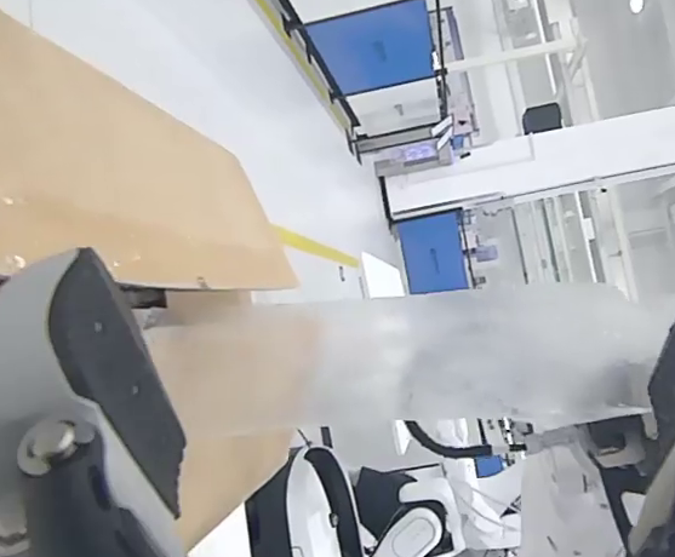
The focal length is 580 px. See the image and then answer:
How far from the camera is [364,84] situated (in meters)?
5.55

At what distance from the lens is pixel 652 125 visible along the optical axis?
7.03 metres

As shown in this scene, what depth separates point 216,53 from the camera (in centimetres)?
284.0

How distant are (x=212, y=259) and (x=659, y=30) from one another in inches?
371.18

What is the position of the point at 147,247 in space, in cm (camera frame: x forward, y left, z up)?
(26.4, 8.3, 1.4)

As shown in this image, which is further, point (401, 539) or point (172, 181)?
point (401, 539)

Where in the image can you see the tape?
[457,352]

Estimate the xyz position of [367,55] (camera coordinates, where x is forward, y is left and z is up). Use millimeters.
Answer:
(4951, -266, 1936)

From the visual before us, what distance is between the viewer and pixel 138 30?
82.47 inches

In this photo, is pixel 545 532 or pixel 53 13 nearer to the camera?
pixel 545 532

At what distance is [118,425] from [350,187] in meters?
5.89

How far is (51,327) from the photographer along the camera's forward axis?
8.3cm

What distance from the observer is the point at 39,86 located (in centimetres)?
23.4

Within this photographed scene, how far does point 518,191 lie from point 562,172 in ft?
2.06

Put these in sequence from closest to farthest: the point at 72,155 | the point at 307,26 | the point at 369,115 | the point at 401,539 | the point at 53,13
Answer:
the point at 72,155, the point at 53,13, the point at 401,539, the point at 307,26, the point at 369,115

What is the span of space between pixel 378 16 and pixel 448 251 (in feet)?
14.07

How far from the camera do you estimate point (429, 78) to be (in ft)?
18.46

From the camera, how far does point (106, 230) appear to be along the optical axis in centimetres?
23.6
